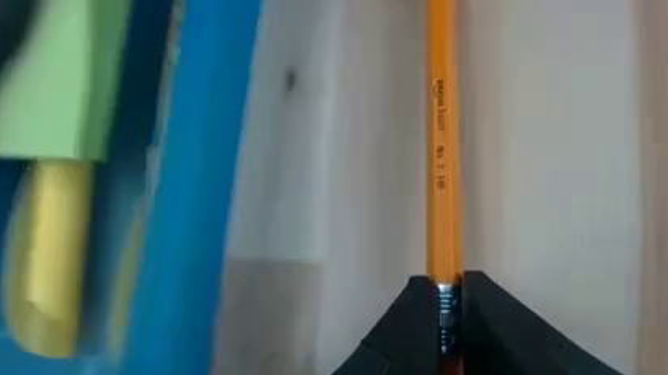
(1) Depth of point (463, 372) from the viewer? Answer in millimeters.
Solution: The camera is 88 mm from point (463, 372).
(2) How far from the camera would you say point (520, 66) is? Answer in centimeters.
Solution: Somewhere near 13.2 cm.
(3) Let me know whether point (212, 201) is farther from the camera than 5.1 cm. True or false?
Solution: True
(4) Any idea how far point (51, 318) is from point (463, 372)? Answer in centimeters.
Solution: They're about 10.1 cm apart.
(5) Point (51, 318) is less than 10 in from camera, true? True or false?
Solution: True
